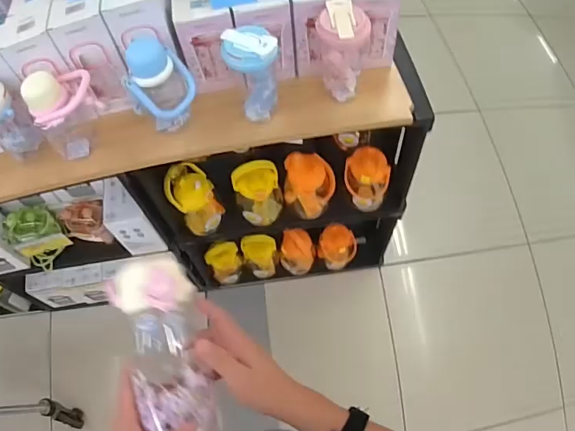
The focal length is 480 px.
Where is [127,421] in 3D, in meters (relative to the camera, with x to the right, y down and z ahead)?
(-0.156, 0.205, 0.423)

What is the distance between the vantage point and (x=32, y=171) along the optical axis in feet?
2.79

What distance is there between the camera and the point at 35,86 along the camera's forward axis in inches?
27.56

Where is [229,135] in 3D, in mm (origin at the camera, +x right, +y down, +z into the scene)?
(-111, -158, 928)

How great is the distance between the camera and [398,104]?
35.04 inches

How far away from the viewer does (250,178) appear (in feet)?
3.53

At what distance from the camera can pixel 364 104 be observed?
90.4 cm

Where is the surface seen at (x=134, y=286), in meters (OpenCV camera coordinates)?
(-0.148, 0.068, 0.444)

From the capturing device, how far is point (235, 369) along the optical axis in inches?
17.32

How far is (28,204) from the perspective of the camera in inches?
43.93

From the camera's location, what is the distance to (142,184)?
93.7cm

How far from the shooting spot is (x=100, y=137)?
0.84 metres
